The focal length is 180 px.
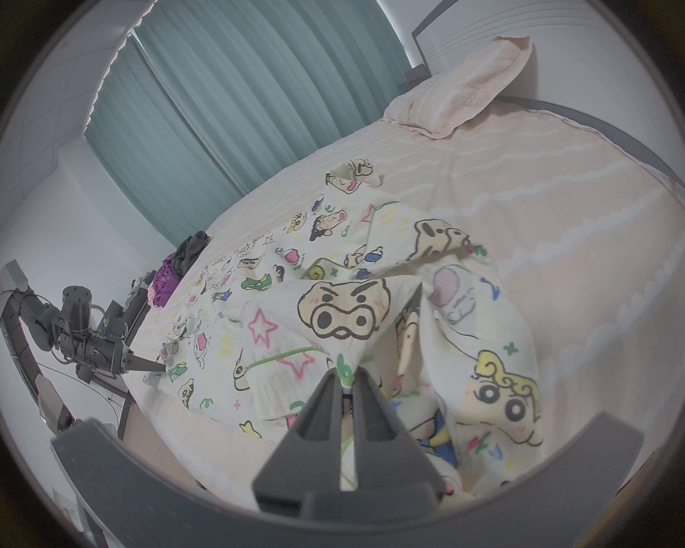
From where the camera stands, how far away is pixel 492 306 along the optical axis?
91 millimetres

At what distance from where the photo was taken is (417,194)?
0.21 meters

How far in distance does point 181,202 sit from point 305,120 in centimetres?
162.8

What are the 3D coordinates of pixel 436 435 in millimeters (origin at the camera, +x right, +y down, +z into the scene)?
(49, 83, 70)

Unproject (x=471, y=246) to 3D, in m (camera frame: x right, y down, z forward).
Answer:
(0.095, -0.020, 0.118)

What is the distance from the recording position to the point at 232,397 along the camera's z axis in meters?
0.12

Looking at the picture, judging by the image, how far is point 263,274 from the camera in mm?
253

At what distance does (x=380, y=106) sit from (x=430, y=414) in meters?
1.72

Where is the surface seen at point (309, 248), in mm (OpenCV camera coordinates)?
(-41, -33, 230)

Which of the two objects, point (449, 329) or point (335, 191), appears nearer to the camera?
point (449, 329)

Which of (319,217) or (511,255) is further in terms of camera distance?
(319,217)

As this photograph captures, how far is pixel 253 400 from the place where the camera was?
4.46 inches

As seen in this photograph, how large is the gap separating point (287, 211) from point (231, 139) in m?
1.54

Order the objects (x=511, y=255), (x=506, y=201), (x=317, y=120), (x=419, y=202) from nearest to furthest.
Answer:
(x=511, y=255)
(x=506, y=201)
(x=419, y=202)
(x=317, y=120)

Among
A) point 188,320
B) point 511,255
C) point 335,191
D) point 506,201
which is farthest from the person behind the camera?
point 188,320

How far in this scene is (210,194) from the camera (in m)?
1.57

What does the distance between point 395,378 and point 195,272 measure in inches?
28.21

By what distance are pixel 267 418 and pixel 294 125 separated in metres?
1.70

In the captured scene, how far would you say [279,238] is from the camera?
30.3 centimetres

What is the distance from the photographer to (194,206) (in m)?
1.64

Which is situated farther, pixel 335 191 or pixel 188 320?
pixel 188 320

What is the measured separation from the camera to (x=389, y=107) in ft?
2.18

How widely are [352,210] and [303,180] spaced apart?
0.47 m
